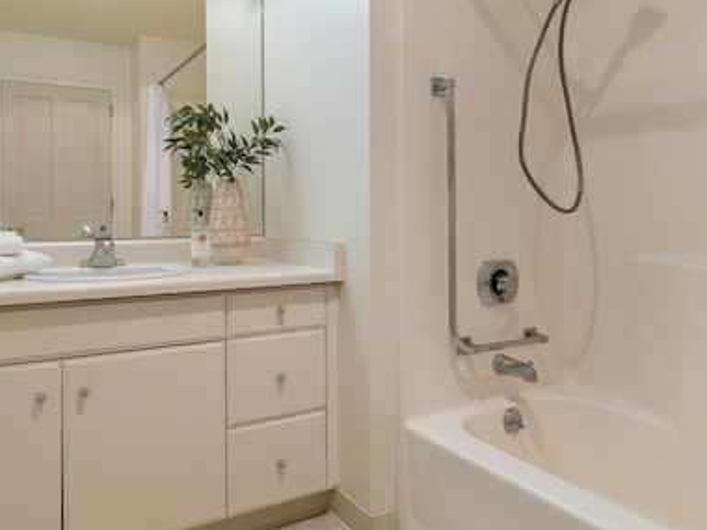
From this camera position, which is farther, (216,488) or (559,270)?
(559,270)

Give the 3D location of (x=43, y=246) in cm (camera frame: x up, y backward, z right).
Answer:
(6, -162, -105)

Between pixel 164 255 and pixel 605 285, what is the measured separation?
1.56 m

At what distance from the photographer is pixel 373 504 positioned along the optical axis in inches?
64.6

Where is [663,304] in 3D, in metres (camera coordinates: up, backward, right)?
(-0.11, -1.81, 0.93)

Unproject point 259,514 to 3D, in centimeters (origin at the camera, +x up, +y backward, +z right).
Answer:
(-76, -166, -30)

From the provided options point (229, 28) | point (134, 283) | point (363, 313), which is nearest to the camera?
point (134, 283)

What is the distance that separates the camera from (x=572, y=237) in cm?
203

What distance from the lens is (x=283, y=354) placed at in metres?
1.61

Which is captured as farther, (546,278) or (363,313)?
(546,278)

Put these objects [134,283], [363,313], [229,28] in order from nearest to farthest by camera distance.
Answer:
[134,283]
[363,313]
[229,28]

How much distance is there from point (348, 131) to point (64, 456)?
3.91 feet

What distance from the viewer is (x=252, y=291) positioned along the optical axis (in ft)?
5.01

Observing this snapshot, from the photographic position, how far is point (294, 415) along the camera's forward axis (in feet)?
5.41

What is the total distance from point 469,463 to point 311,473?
1.69 feet

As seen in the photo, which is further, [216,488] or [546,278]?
[546,278]

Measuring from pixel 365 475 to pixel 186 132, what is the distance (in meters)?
1.30

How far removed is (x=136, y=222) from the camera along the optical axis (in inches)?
72.4

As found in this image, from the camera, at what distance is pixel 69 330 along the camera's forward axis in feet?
4.01

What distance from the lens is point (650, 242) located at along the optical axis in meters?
1.85

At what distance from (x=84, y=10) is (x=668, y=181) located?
201cm

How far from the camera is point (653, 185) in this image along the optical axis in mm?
1826

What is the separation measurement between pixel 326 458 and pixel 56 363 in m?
0.89
